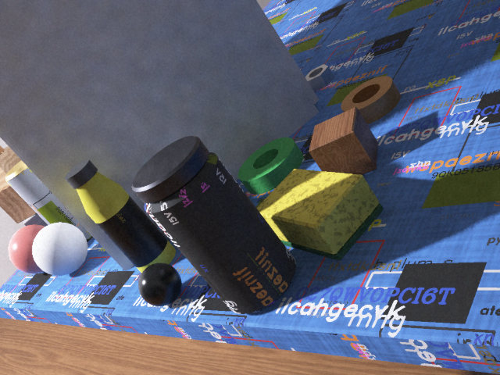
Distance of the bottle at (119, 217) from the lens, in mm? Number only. 590
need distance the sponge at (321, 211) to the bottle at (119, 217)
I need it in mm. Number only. 229
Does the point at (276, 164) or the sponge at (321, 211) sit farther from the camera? point at (276, 164)
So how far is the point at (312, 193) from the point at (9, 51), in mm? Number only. 326
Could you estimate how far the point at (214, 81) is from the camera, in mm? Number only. 651
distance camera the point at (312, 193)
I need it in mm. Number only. 480
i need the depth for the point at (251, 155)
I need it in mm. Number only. 666
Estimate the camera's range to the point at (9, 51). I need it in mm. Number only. 574
